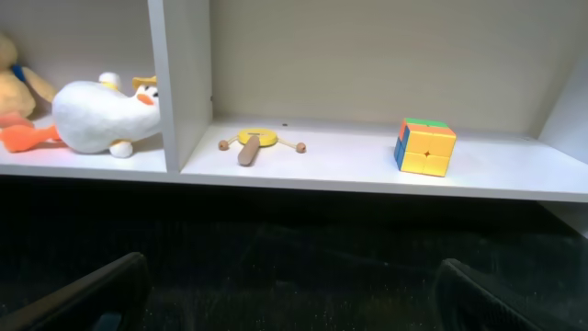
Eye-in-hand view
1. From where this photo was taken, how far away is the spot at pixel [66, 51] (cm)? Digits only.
42.3
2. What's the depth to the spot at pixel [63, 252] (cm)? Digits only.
32.3
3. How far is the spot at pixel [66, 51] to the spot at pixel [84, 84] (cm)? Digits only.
15.2
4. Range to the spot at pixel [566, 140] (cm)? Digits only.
44.5
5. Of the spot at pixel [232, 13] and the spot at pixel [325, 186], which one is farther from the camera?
spot at pixel [232, 13]
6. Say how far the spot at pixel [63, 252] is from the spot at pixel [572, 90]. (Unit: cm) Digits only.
70.5
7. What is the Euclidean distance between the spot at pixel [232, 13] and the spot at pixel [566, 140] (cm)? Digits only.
52.4
